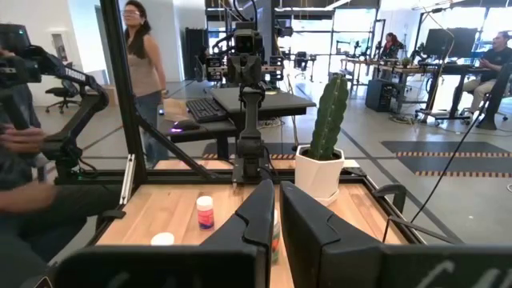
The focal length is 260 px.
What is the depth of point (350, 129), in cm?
414.7
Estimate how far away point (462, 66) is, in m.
4.02
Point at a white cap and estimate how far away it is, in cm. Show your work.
Position in the image: (162, 239)
Endpoints: (152, 238), (174, 238)
Apparent size = 174 - 152 = 22 px
Physical size ~ 4.3 cm
Depth = focal length * physical size / apparent size = 260 * 4.3 / 22 = 50.8 cm
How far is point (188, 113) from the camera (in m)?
1.35
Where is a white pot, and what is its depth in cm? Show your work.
Position in the image: (317, 173)
Endpoints: (295, 173), (338, 178)
Apparent size = sqrt((338 - 295)**2 + (178 - 173)**2) = 43 px
Physical size ~ 11.8 cm
Depth = focal length * physical size / apparent size = 260 * 11.8 / 43 = 71.3 cm
